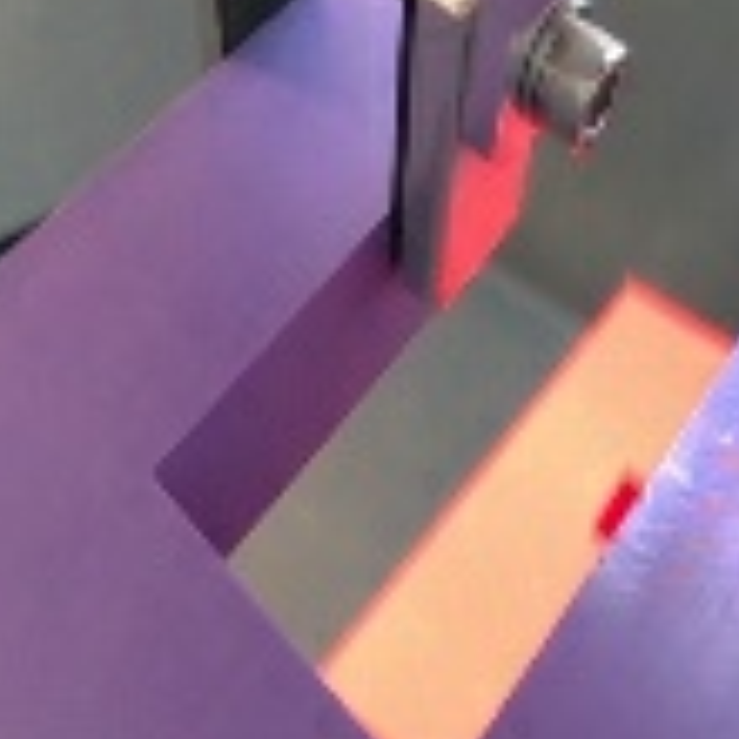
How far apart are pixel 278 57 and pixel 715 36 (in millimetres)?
375

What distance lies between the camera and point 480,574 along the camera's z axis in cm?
28.3

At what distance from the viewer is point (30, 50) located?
1.485ft

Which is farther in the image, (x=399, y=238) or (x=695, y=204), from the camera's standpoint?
(x=695, y=204)

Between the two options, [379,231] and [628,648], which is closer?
[628,648]

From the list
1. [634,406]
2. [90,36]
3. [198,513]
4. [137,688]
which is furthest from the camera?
[90,36]

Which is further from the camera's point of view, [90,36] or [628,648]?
[90,36]

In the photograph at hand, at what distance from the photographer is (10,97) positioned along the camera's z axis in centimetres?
43.9

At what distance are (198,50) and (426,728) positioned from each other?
36.5 cm

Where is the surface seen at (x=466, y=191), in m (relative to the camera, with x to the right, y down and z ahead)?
(0.012, -0.016, 0.128)

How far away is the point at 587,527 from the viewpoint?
31.0 centimetres

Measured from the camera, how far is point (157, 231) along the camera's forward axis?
0.419ft

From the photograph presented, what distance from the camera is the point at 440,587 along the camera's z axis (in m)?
0.28

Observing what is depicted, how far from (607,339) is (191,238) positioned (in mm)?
285

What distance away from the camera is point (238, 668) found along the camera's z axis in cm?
10.3

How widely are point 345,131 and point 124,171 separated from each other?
0.03 metres

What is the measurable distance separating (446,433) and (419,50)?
0.31 meters

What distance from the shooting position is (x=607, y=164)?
49.8cm

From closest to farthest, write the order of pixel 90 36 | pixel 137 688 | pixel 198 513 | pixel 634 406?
pixel 137 688 < pixel 198 513 < pixel 634 406 < pixel 90 36

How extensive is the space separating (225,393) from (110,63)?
0.40 meters

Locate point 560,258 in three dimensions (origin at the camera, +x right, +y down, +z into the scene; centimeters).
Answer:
(9.1, -4.0, 51.2)

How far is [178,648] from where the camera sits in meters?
0.10

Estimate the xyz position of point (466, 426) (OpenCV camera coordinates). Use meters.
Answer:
(0.039, 0.017, 0.430)
